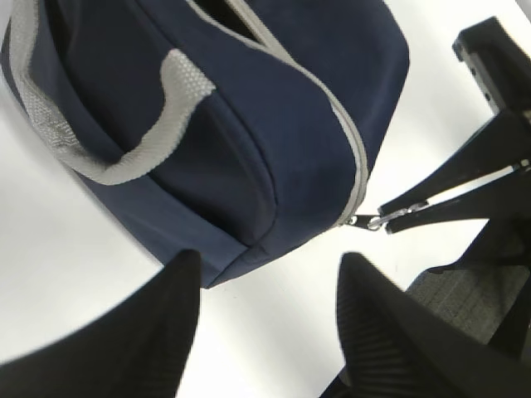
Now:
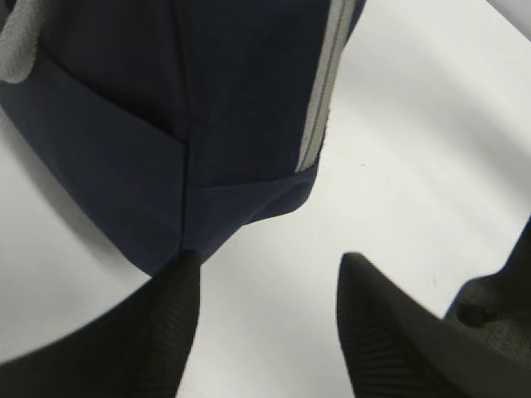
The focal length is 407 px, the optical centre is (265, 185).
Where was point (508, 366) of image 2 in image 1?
on the gripper
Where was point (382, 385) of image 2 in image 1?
on the gripper
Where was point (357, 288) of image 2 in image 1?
on the gripper
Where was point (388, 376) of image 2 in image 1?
on the gripper
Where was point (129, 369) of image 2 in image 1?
on the gripper
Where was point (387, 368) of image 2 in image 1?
on the gripper
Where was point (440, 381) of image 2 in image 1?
on the gripper
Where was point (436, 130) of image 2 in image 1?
[427, 130]
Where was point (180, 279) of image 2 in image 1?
on the gripper
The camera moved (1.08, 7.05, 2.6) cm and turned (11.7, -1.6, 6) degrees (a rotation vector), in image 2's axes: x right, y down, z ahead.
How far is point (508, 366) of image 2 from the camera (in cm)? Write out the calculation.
Match in image 1: it moves with the camera, so can't triangulate
Depth ≈ 6.5 cm
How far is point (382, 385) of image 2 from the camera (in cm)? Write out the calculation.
Match in image 1: it moves with the camera, so can't triangulate
Depth ≈ 8.4 cm
